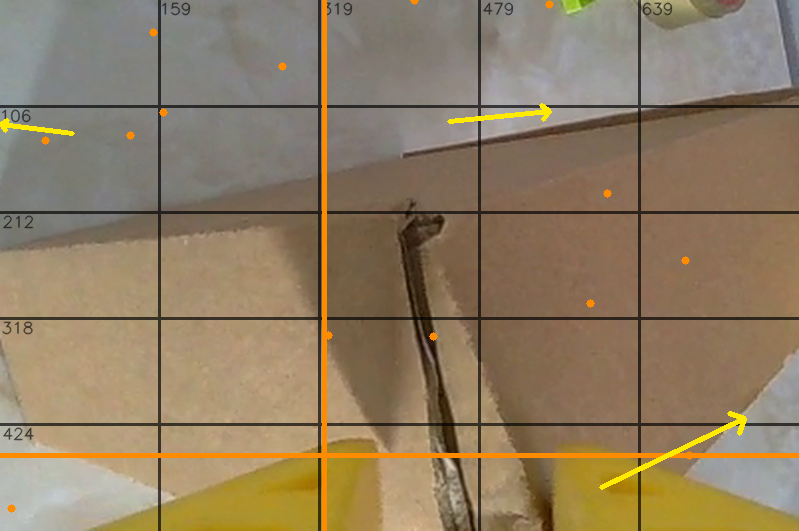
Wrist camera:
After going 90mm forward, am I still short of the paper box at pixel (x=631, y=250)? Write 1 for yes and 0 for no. 0
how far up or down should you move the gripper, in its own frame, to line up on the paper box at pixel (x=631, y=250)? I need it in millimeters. Up by 11mm.
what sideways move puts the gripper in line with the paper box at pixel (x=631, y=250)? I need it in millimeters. Right by 26mm.
